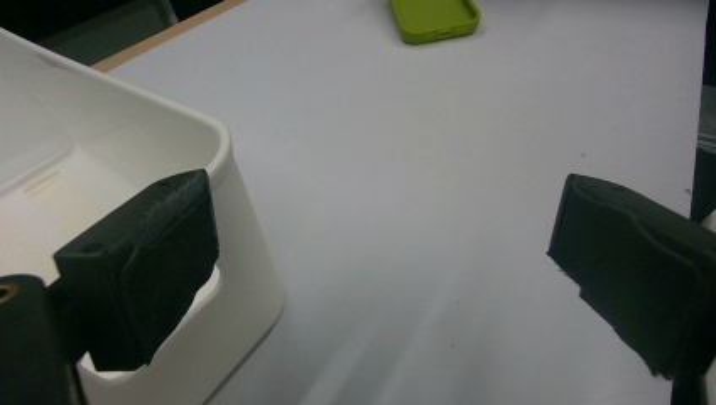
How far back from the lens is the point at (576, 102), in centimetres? 26.2 cm
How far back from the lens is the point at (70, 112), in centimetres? 21.9 cm
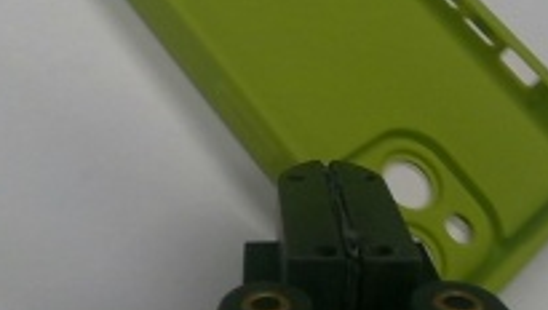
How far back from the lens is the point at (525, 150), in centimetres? 14.2 cm
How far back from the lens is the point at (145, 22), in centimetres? 13.3 cm
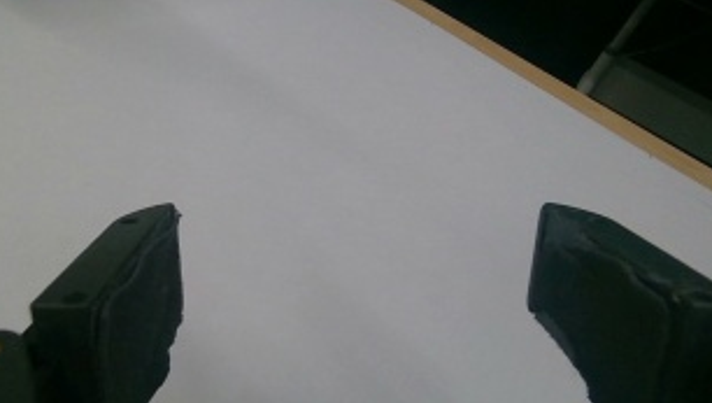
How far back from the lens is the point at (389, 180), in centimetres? 26.0 cm
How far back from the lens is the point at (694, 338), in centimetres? 6.8 cm
